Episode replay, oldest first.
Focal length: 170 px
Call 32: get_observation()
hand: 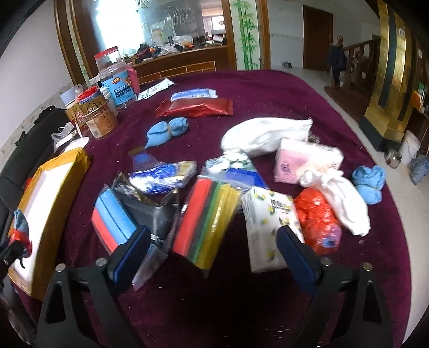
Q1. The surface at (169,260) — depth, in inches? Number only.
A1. 6.1

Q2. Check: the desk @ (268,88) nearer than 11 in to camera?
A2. No.

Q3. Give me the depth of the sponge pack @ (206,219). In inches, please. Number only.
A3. 5.6

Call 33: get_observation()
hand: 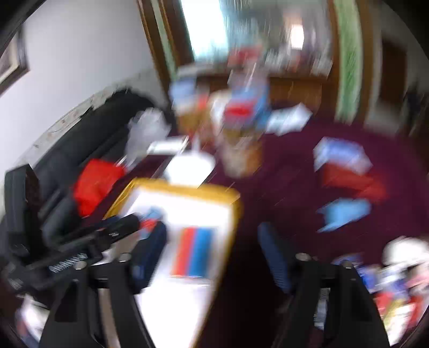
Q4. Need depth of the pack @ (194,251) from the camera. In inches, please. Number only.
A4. 8.4

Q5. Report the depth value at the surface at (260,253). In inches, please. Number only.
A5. 8.4

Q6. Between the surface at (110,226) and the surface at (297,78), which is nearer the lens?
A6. surface at (110,226)

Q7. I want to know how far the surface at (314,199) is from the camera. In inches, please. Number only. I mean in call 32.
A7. 5.5

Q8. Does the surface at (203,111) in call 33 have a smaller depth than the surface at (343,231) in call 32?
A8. No.

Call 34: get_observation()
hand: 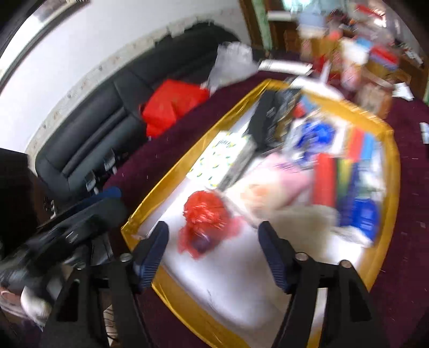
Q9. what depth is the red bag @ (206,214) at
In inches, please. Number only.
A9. 6.2

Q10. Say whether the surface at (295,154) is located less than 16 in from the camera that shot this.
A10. Yes.

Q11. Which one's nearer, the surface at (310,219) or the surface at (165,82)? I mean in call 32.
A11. surface at (310,219)

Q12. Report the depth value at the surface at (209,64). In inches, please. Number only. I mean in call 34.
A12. 37.3

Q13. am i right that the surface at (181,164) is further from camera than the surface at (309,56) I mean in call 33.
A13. No.

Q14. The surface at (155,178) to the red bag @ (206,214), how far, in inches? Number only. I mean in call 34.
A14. 4.9

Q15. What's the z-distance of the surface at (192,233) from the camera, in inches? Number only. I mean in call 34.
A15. 6.1

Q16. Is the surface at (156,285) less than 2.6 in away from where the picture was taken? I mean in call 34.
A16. No.

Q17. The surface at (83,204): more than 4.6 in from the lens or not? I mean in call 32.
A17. Yes.

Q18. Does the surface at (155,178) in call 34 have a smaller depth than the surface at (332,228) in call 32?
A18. No.

